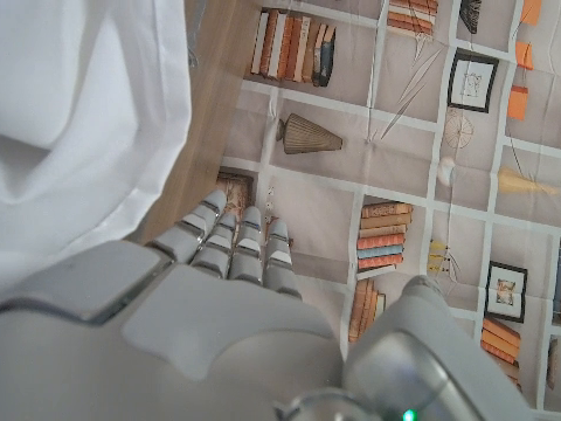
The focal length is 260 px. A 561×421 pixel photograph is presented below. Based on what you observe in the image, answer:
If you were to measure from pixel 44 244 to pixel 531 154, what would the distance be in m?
0.797

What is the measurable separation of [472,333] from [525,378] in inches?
6.09

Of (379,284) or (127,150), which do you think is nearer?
(127,150)

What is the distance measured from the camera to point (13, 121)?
74mm

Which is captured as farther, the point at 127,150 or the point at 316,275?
the point at 316,275

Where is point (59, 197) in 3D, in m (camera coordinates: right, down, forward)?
(-0.078, -0.004, 0.092)

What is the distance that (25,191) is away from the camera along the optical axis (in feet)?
0.270

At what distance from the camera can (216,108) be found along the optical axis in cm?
39.3

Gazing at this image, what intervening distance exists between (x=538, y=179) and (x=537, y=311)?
266 millimetres

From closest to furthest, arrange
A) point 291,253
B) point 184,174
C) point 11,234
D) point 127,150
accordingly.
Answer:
point 11,234
point 127,150
point 184,174
point 291,253

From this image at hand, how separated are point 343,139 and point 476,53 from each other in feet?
1.124

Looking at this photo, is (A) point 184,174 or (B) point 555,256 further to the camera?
(B) point 555,256

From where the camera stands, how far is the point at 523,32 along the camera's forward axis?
57.4 cm

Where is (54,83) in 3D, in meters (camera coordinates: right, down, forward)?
(-0.070, -0.036, 0.082)

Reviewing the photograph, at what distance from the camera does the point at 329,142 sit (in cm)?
53.2

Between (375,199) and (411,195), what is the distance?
3.09 inches

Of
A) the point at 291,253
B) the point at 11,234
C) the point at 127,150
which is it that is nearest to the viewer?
the point at 11,234

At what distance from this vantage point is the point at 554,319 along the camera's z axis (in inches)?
21.97

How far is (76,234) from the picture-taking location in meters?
0.095

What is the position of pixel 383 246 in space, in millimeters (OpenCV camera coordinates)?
(215, 69, 534)

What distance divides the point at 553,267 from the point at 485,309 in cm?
18.0

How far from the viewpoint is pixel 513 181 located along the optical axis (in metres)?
0.560

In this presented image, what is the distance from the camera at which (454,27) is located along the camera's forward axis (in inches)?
22.16
